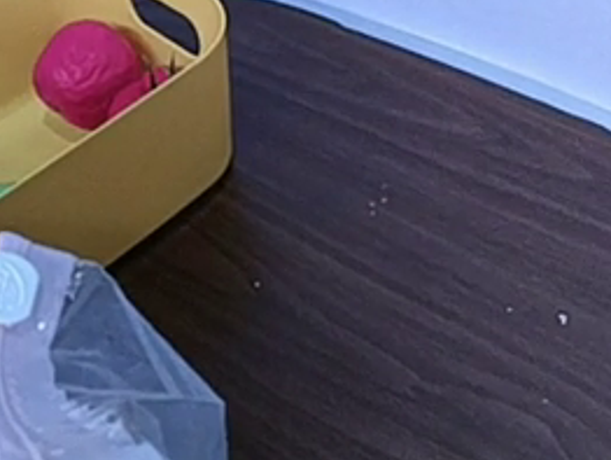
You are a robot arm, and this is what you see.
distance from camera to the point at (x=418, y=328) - 44.6 centimetres.
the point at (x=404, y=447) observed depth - 40.1 centimetres.
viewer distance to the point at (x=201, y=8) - 47.2 centimetres.
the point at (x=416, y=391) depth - 42.1 centimetres.
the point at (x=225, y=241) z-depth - 49.3 centimetres.
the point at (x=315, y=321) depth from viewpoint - 45.2 centimetres.
